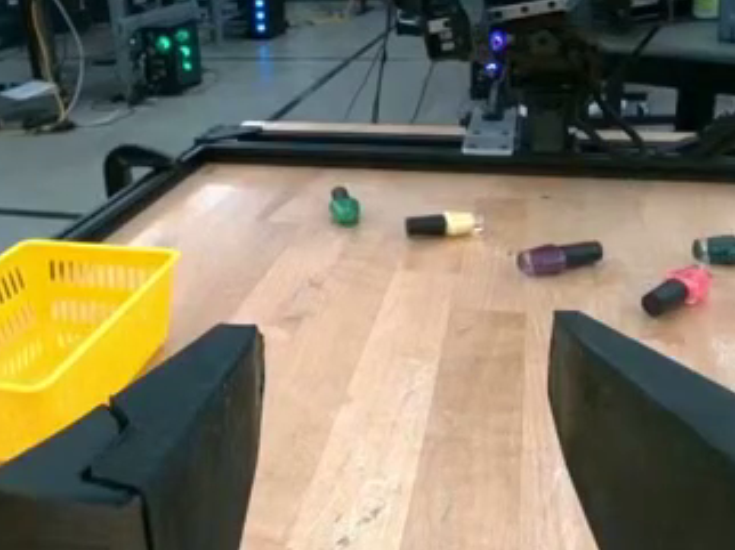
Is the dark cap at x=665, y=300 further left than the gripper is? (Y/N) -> N.
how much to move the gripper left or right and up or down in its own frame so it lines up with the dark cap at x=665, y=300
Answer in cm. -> Right: 19.5 cm and down: 15.6 cm.
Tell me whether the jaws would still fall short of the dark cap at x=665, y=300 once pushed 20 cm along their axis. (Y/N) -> Y.
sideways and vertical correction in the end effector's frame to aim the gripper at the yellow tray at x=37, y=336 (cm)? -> Left: 19.8 cm and down: 17.8 cm.
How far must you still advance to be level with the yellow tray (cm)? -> 31.1 cm.
